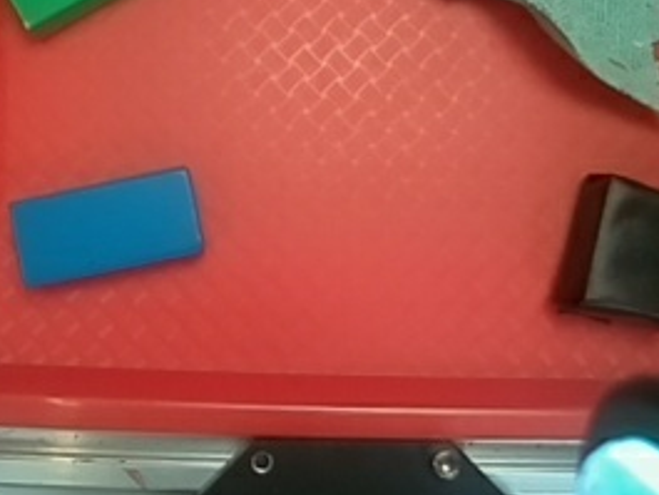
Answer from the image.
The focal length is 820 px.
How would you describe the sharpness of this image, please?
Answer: Somewhat soft and slightly blurry.
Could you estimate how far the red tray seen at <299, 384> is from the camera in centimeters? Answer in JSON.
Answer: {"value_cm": 26.8}
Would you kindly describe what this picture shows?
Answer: A blue rectangular block lies on a textured red surface, with part of a green object at the top left, a worn teal object at the top right, a dark block-like object at the right, and metal and black hardware along the bottom.
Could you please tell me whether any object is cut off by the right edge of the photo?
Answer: Yes, a dark block-like object is cut off by the right edge.
